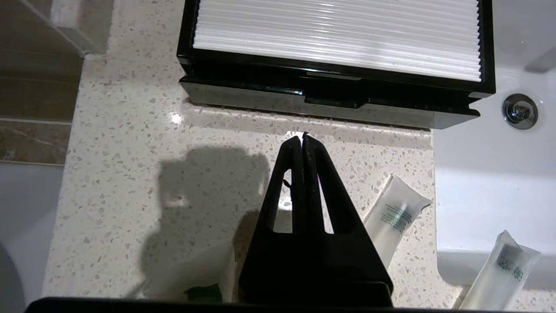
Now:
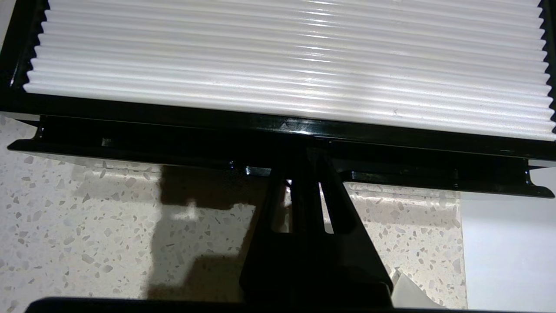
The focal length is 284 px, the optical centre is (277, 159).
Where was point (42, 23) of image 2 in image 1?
[198, 10]
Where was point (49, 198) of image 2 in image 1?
[167, 125]
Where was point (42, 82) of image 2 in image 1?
[201, 43]
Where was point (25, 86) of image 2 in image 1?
[193, 45]
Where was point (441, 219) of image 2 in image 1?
[420, 144]
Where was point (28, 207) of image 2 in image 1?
[154, 130]
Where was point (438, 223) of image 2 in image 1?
[418, 147]
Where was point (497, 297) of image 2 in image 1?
[466, 229]
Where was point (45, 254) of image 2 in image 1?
[167, 159]
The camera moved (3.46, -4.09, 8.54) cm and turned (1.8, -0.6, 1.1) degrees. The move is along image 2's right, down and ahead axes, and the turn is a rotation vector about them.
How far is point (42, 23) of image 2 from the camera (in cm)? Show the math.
Match in image 1: (198, 10)
Lens distortion: small
With the camera's turn undone = (198, 10) rotated by (-1.8, 0.6, -1.1) degrees = (200, 23)
Shift in x = 200 − 42 = 158 px
Pixels from centre = 200 − 277 = -77 px
Depth = (focal length × move right − pixels from centre × move ahead) ÷ shift = (284 × 3.46 − (-77) × 8.54) ÷ 158 = (982.64 − (-657.58)) ÷ 158 = 1640.22 ÷ 158 = 10.4 cm
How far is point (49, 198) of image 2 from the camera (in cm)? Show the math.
Match in image 1: (167, 125)
Lens distortion: small
With the camera's turn undone = (167, 125) rotated by (-1.8, 0.6, -1.1) degrees = (170, 136)
Shift in x = 170 − 49 = 121 px
Pixels from centre = 170 − 277 = -107 px
Depth = (focal length × move right − pixels from centre × move ahead) ÷ shift = (284 × 3.46 − (-107) × 8.54) ÷ 121 = (982.64 − (-913.78)) ÷ 121 = 1896.42 ÷ 121 = 15.7 cm
